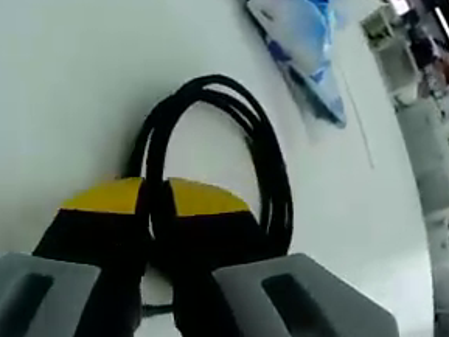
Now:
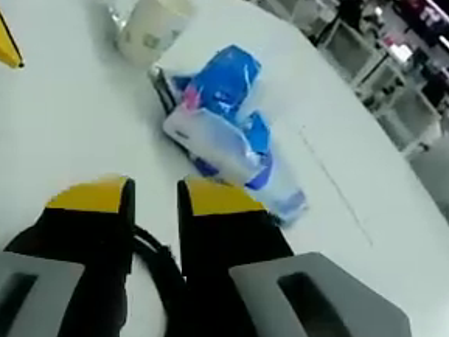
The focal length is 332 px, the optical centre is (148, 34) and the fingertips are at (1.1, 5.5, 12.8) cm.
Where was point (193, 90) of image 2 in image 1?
out of view
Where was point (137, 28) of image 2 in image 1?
out of view
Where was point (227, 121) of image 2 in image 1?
[317, 9]
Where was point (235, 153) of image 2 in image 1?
[313, 42]
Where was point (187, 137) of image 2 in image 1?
[270, 18]
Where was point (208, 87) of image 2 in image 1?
out of view
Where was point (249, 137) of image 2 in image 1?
[326, 31]
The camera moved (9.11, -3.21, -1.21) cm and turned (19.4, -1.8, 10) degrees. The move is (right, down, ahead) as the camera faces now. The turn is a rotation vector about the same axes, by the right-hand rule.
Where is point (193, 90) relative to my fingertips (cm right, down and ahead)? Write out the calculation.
In image 1: out of view, so can't triangulate
Depth by eye ≈ 30.8 cm
Right of the camera ≈ 4.2 cm
Down from the camera ≈ 5.4 cm
Offset = (right, down, depth) − fingertips = (4.2, 5.4, 30.8) − (1.1, 5.5, 12.8) = (3.1, -0.1, 18.0) cm
Would the fingertips close on that exact spot? no
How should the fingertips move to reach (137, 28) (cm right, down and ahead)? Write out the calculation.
In image 1: out of view, so can't triangulate
Depth by eye ≈ 36.3 cm
Right of the camera = (x − centre x) × depth / focal length = (137 − 148) × 36.3 / 332 = -1.2 cm
Down from the camera = (y − centre y) × depth / focal length = (28 − 34) × 36.3 / 332 = -0.7 cm
Offset = (right, down, depth) − fingertips = (-1.2, -0.7, 36.3) − (1.1, 5.5, 12.8) = (-2.3, -6.2, 23.5) cm
Would the fingertips close on that exact spot? no
